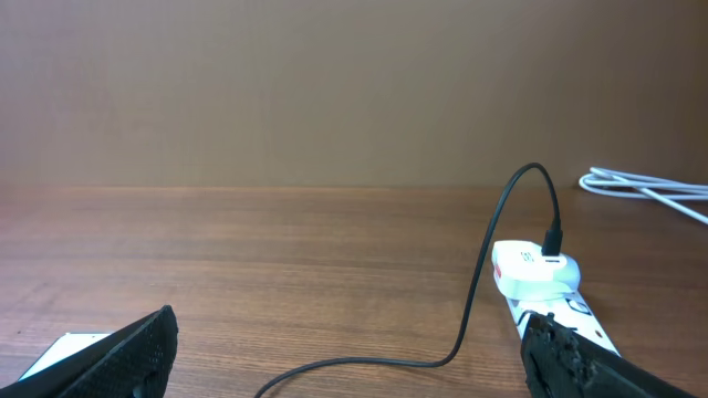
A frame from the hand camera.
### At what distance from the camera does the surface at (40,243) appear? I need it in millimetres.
513 mm.

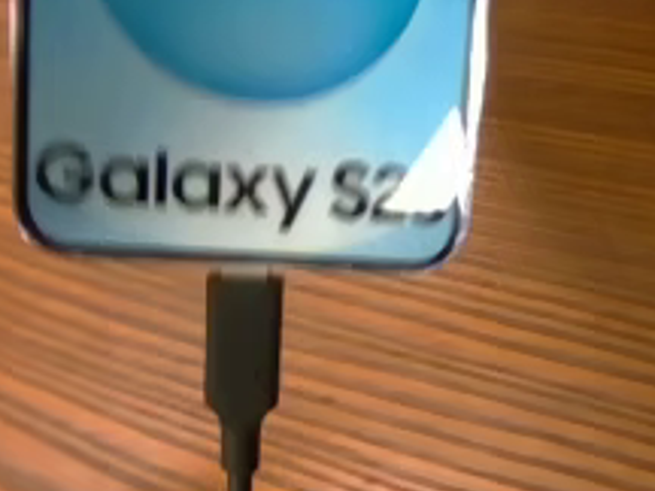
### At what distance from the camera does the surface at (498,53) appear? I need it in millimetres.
297 mm.

